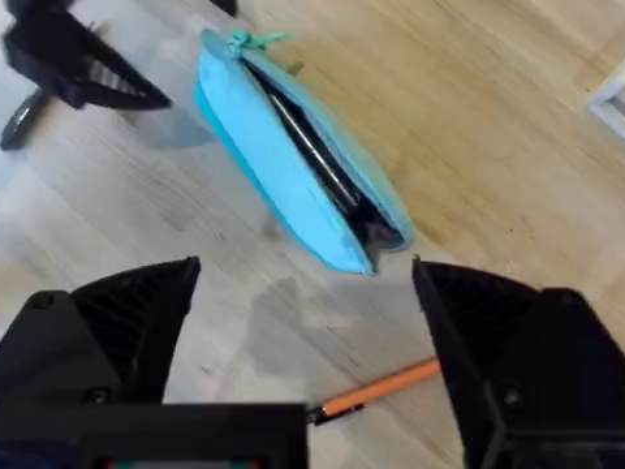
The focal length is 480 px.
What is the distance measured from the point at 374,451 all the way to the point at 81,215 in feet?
1.08

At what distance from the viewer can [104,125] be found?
1.425 ft

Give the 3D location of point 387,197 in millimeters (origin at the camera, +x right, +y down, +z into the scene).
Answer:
(54, -27, 344)

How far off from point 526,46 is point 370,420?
0.36m

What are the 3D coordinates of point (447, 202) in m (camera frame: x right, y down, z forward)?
(0.117, -0.028, 0.418)

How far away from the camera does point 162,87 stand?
1.430ft

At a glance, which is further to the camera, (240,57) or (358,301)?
(358,301)

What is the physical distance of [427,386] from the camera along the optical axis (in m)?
0.40

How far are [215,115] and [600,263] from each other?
35.0 centimetres

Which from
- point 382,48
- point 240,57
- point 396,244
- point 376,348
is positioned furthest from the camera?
point 382,48

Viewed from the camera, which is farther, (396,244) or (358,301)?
(358,301)

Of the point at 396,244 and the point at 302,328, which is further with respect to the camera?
the point at 302,328

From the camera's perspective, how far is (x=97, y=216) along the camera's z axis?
0.43 m

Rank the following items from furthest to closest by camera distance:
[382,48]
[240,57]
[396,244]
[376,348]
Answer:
[382,48], [376,348], [396,244], [240,57]

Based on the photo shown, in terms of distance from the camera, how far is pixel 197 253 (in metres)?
0.42

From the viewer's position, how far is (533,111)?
0.42 meters

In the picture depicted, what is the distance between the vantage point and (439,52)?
432 millimetres

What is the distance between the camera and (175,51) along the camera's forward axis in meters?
0.44

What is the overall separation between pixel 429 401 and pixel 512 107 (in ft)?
0.87

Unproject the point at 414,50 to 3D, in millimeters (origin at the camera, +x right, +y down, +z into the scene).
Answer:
(93, -168, 433)

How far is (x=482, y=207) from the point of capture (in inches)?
16.42

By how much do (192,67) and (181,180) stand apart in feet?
0.35

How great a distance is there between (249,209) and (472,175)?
19.8 cm
